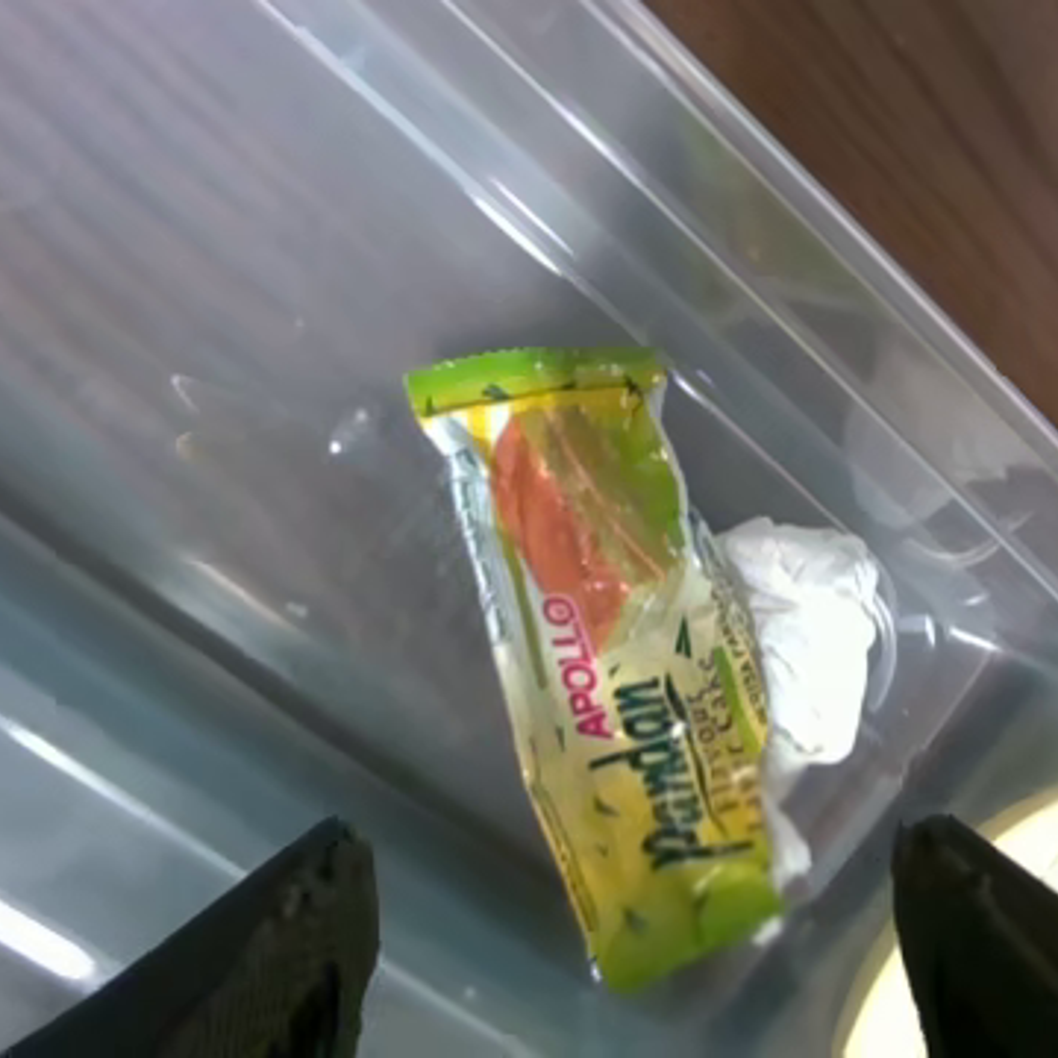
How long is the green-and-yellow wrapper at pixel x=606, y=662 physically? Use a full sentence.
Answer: At full length, the green-and-yellow wrapper at pixel x=606, y=662 measures close to 13.5 cm.
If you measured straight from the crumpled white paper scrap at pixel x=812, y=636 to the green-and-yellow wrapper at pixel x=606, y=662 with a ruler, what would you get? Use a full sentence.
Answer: A string stretched from the crumpled white paper scrap at pixel x=812, y=636 to the green-and-yellow wrapper at pixel x=606, y=662 would measure 4.6 cm.
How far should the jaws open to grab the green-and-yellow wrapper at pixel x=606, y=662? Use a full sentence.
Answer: The green-and-yellow wrapper at pixel x=606, y=662 is approximately 5.3 cm in width.
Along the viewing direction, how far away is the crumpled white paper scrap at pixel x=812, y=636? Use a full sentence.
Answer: Relative to the camera, the crumpled white paper scrap at pixel x=812, y=636 sits at a depth of 21.0 cm.
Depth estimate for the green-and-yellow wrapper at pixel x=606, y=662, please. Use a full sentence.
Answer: The estimated depth of the green-and-yellow wrapper at pixel x=606, y=662 from the camera is 20.0 cm.
